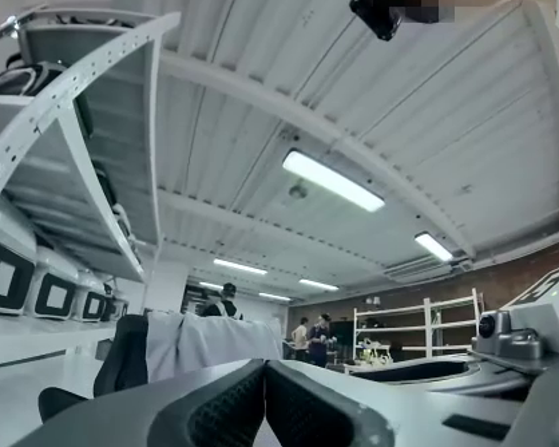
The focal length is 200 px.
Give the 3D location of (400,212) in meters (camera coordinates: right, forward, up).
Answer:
(1.727, 2.737, 0.206)

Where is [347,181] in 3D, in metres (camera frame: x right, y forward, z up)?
(0.633, 1.898, 0.405)

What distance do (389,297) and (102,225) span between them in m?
5.401

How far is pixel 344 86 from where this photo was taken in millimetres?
1499

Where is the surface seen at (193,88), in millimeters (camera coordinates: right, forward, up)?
(-717, 1573, 1208)

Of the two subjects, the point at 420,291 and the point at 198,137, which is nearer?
the point at 198,137

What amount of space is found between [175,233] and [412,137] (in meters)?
4.287

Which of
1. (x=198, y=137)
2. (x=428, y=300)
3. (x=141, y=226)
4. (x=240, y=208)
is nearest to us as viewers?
(x=141, y=226)

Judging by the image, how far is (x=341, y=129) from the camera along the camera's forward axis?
1.827 meters

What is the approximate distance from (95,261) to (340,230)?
3300 millimetres

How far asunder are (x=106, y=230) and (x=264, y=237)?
3197 mm

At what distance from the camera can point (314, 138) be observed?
1963 millimetres

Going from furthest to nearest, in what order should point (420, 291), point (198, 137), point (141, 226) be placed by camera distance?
point (420, 291) > point (198, 137) > point (141, 226)

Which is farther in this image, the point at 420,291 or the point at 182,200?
the point at 420,291

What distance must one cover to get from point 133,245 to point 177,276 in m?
4.321

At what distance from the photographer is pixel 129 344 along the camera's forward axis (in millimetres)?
225

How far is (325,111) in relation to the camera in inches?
67.77

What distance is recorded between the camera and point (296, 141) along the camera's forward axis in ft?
6.609

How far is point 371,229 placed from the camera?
10.635 feet

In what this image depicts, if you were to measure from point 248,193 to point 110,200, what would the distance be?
6.792 feet

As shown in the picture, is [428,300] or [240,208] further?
[428,300]

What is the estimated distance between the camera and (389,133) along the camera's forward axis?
1.792m

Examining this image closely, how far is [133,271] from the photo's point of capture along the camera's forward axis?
118.3cm
